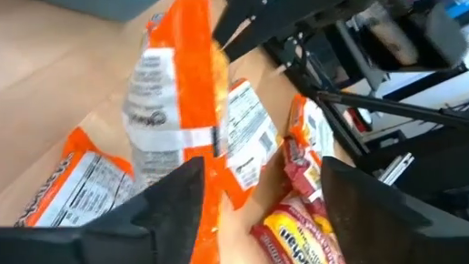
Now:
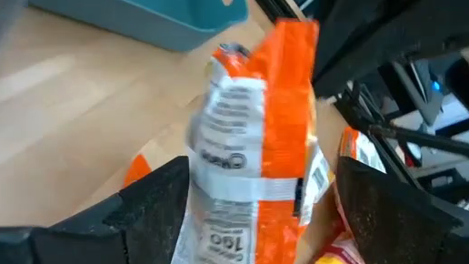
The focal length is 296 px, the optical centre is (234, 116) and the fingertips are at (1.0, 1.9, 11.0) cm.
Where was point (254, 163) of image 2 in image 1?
[173, 118]
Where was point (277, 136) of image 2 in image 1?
[190, 94]
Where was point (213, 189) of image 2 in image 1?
[143, 144]
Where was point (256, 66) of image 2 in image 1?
[163, 35]
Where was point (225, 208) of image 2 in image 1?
[157, 158]
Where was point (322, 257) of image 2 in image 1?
[271, 214]
